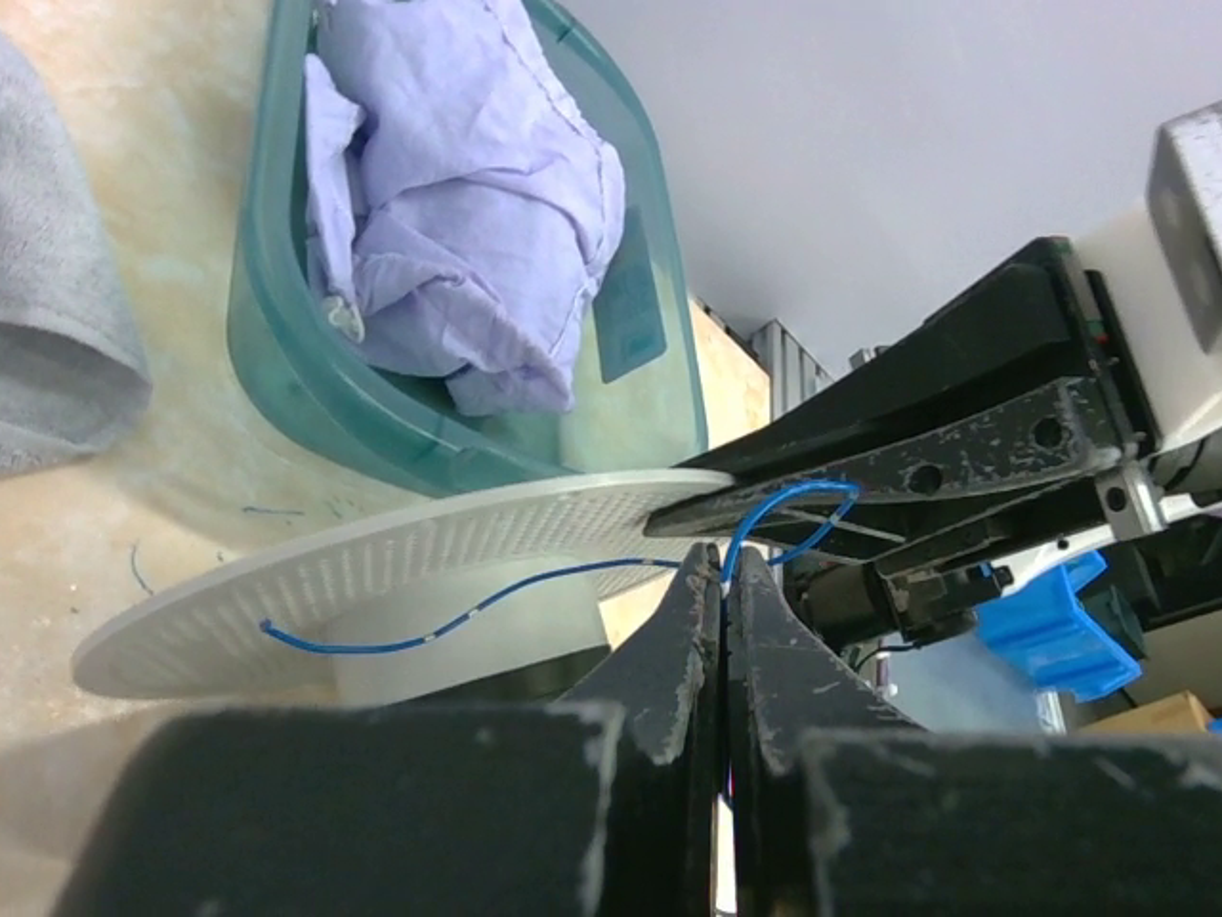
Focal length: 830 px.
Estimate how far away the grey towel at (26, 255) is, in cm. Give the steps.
Real size ≈ 13.8 cm
Edges: (26, 62), (26, 469)
Size in pixels = 469 - 62 = 407 px
Depth = focal length × real size / size in pixels = 830 × 13.8 / 407 = 28.1 cm
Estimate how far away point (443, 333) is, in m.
0.37
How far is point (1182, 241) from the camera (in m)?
0.17
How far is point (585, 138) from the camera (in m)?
0.46
